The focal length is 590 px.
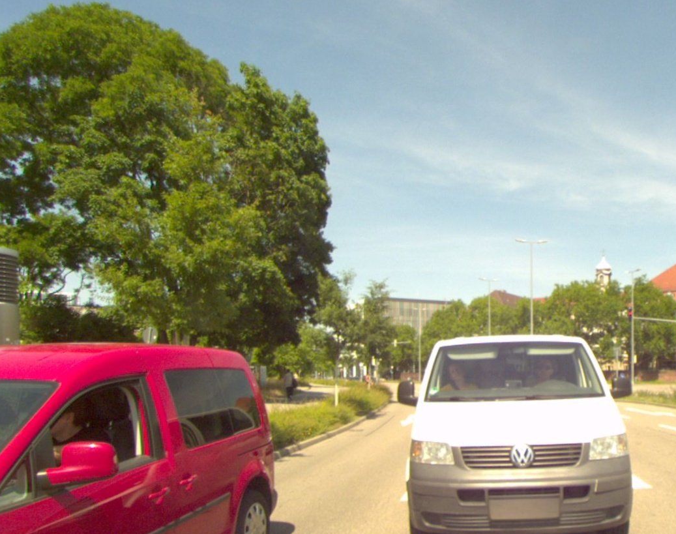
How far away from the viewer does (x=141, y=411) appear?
13.2ft

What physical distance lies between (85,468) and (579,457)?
3180 millimetres

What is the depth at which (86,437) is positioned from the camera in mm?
3996

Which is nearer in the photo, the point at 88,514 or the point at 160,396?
the point at 88,514

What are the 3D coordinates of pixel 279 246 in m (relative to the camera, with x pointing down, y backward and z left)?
(-0.82, -31.18, 2.40)

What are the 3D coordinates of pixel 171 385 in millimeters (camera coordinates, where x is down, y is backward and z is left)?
(841, -4450, 1080)

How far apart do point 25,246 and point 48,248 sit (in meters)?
1.13

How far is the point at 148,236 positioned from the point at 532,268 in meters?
40.4

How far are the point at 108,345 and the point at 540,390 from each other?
37114 mm

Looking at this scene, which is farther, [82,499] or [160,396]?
[160,396]

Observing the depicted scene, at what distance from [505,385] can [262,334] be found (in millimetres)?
30375

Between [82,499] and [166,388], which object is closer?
[82,499]

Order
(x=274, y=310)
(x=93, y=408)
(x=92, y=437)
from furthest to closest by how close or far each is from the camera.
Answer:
(x=274, y=310)
(x=92, y=437)
(x=93, y=408)

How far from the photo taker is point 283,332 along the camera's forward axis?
119 feet

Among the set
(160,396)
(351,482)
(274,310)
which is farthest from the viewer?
(274,310)

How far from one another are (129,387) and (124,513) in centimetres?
80

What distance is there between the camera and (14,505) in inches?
118

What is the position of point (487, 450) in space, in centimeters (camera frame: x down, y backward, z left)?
(137, -424, -112)

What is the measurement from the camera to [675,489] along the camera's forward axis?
272 inches

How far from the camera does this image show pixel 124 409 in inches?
153

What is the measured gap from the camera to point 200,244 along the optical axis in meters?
10.1

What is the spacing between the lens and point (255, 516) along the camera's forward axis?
5.12 metres

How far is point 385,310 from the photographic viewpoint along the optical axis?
33311 mm
